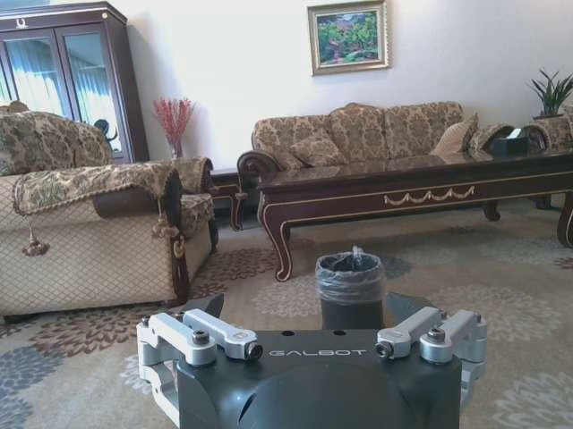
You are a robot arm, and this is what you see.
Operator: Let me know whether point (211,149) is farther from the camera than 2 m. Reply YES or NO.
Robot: YES
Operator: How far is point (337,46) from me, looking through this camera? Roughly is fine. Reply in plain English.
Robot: The z-distance from the camera to point (337,46) is 3.5 m.
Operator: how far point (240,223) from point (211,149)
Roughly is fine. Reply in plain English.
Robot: Between point (240,223) and point (211,149), the distance is 1.1 m.
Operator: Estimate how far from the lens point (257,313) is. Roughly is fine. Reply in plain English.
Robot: Looking through the camera, point (257,313) is about 1.5 m away.
